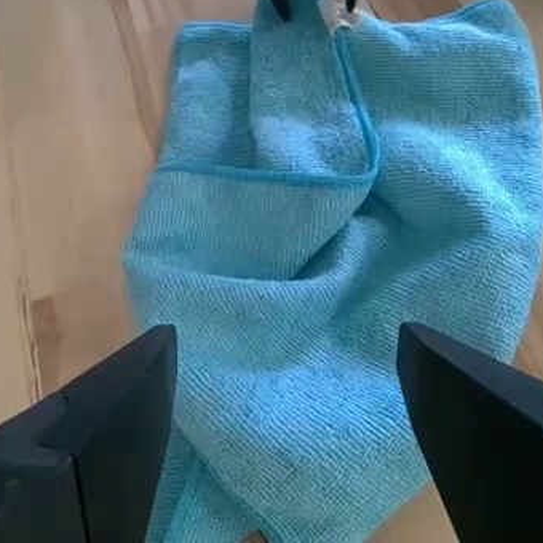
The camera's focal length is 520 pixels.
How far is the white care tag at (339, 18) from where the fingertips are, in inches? 8.2
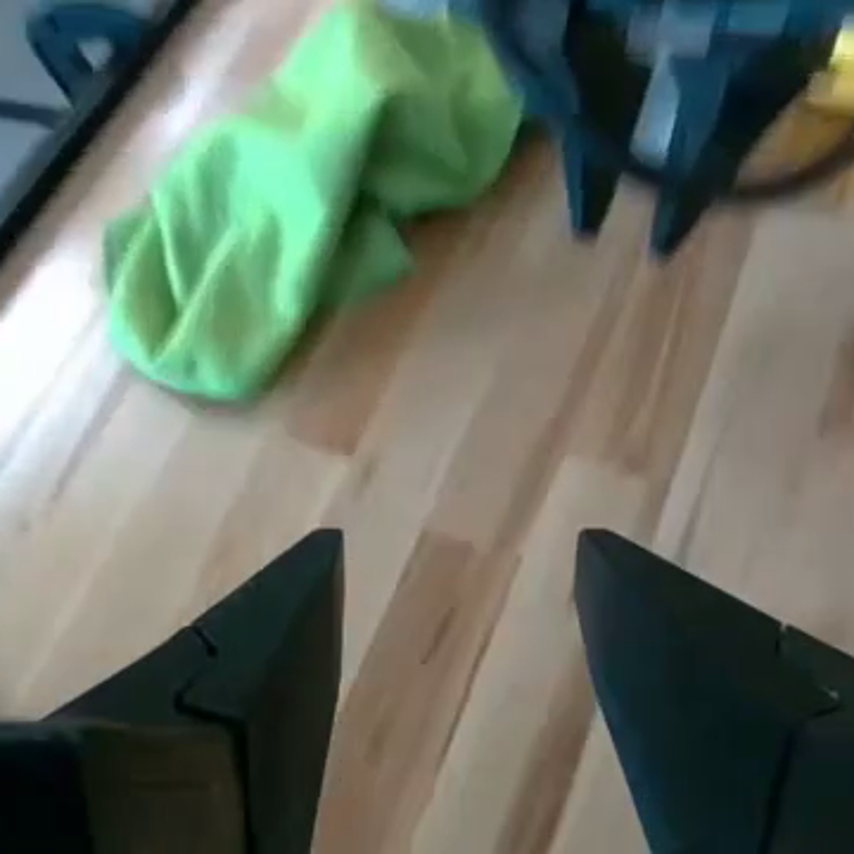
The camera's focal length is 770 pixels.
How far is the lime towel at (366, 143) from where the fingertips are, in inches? 11.6
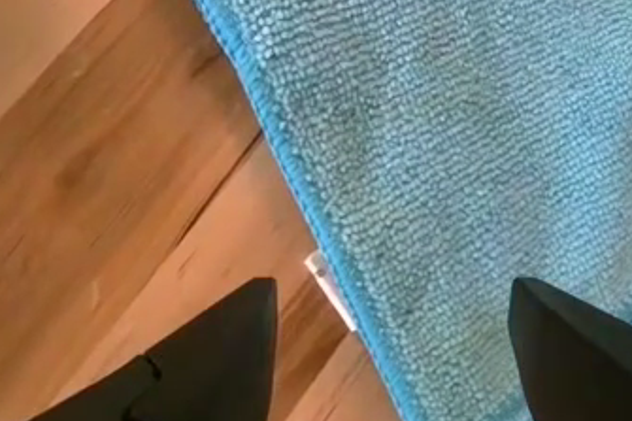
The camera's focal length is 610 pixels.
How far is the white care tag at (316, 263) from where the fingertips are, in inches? 1.5
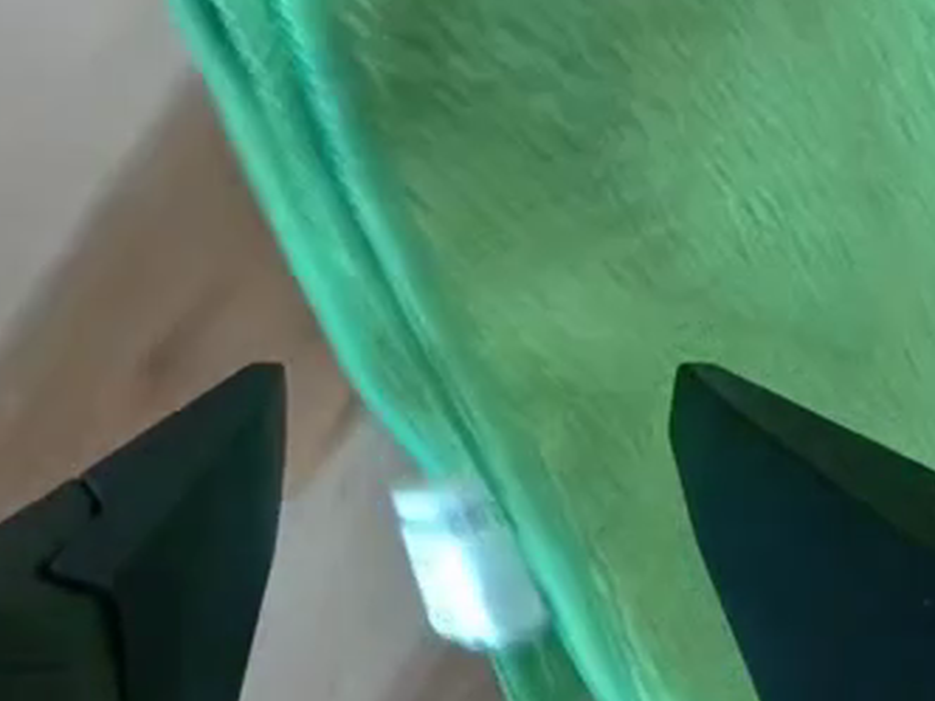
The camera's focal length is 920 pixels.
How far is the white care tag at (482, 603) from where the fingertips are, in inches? 1.3
